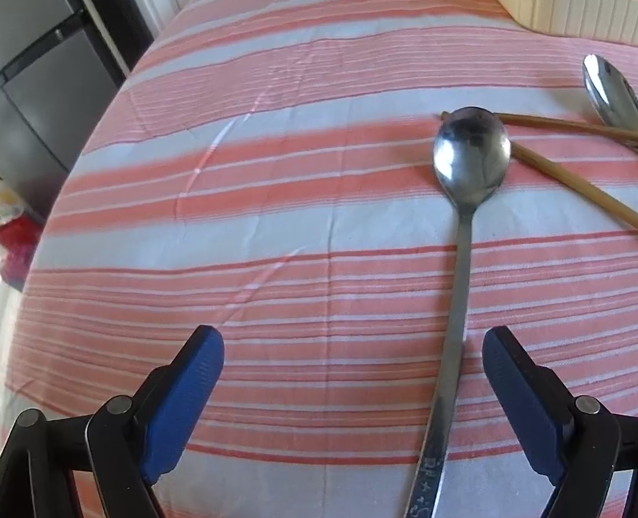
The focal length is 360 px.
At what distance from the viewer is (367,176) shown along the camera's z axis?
0.17 metres

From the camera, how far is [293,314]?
5.47 inches

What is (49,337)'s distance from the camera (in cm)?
16.1

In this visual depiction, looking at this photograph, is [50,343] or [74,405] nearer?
[74,405]

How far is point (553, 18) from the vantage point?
0.611 feet

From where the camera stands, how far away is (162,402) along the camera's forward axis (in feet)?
0.26

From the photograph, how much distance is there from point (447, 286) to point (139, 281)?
0.468 ft

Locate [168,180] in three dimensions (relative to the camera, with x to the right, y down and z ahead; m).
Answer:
(-0.090, -0.045, 0.197)

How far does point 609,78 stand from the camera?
138mm

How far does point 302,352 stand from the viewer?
13.1cm

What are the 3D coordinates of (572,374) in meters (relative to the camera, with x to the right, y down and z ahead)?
(0.089, 0.044, 0.101)

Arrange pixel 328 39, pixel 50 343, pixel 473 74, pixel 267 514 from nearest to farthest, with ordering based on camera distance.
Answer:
1. pixel 267 514
2. pixel 50 343
3. pixel 473 74
4. pixel 328 39

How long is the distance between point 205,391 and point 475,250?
111mm

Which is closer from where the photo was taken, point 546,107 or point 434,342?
point 434,342

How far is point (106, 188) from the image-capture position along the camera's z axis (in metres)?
0.21

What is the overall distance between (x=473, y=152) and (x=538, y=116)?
6.7 cm

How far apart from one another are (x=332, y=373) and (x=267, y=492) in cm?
5.1

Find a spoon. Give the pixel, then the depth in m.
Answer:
(462, 220), 0.141 m
